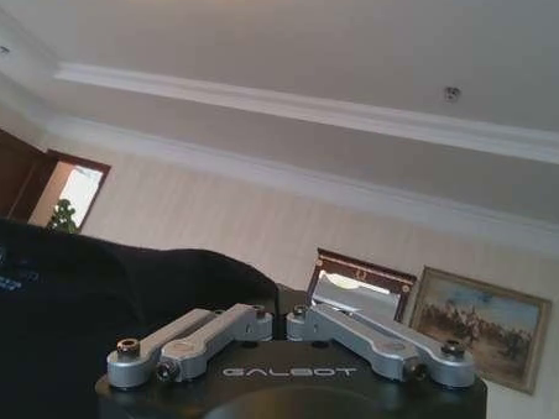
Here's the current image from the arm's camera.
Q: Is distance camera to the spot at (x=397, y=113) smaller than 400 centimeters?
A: yes
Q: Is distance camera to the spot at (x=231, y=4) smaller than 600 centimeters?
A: yes
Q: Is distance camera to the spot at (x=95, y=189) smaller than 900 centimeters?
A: yes
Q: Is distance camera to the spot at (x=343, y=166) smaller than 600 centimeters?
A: yes
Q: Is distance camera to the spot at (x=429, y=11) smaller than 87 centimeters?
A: no
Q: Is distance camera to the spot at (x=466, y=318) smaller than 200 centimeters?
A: no
